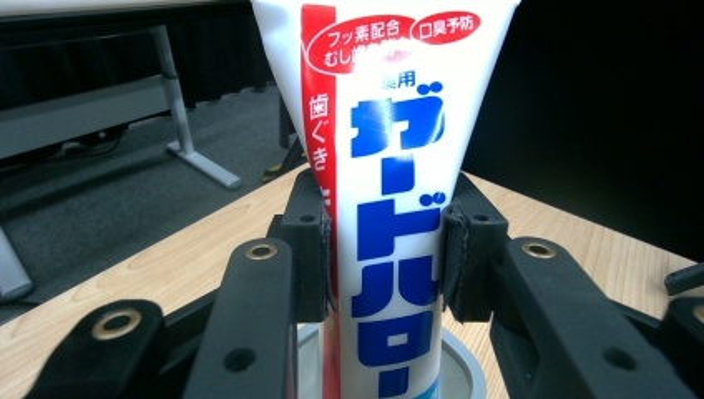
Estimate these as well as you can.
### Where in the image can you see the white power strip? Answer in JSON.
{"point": null}

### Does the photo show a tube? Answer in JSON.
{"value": true}

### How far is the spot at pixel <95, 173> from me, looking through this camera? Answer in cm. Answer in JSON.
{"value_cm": 160.4}

